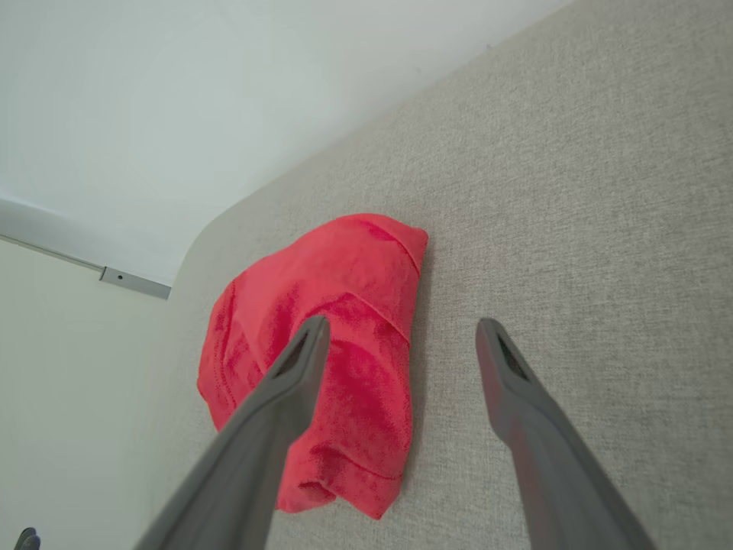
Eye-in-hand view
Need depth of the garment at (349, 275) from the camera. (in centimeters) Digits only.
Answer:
19.5
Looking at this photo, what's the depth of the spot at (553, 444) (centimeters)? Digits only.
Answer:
6.5
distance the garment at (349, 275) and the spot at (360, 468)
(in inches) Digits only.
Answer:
3.6
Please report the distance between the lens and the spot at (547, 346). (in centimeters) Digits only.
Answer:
15.2
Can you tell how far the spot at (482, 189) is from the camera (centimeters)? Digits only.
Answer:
21.2
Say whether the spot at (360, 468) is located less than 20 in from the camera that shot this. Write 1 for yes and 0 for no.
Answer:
1
